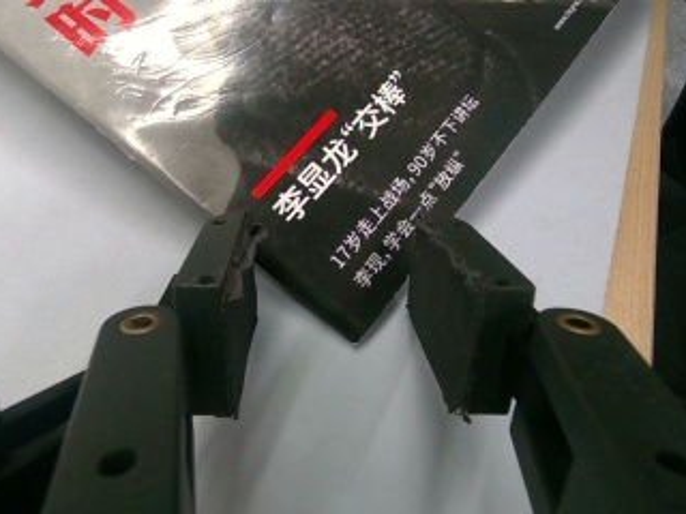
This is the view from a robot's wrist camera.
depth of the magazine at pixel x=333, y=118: 0.110 metres
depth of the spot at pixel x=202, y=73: 0.104 metres
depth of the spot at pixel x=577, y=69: 0.166 metres
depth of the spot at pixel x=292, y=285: 0.099 metres
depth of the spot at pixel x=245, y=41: 0.109 metres
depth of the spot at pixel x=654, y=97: 0.167 metres
